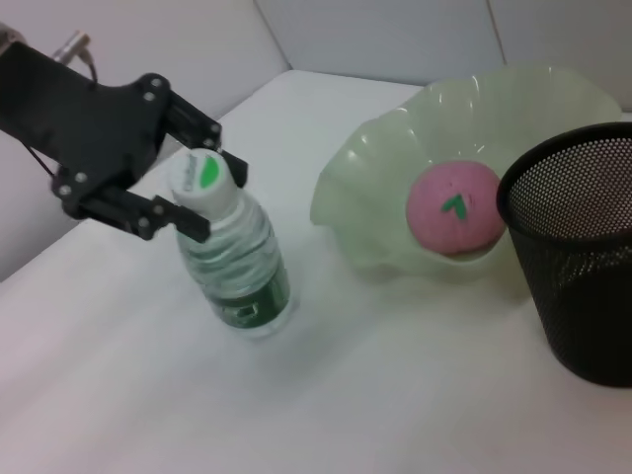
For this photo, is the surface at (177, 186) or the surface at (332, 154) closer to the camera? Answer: the surface at (177, 186)
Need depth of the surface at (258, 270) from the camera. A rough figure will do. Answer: ~393 mm
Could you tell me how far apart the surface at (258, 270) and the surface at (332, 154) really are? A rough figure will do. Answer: ~258 mm
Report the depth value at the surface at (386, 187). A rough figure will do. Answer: ~494 mm
